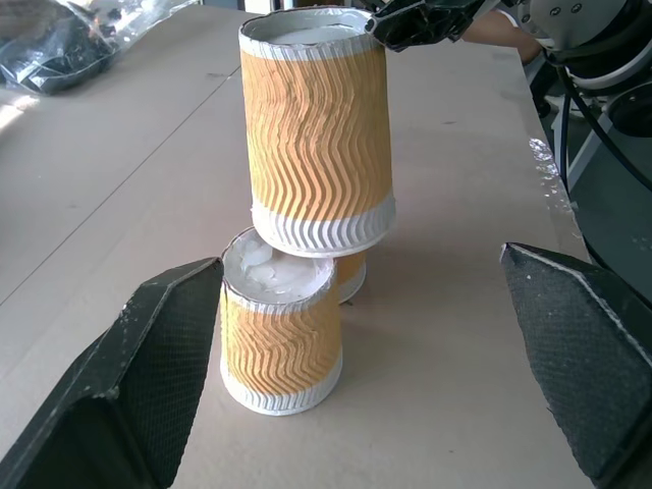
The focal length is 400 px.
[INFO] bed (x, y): no bed visible
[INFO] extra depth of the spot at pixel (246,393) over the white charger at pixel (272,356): white charger not found
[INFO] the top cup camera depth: 14.5 centimeters
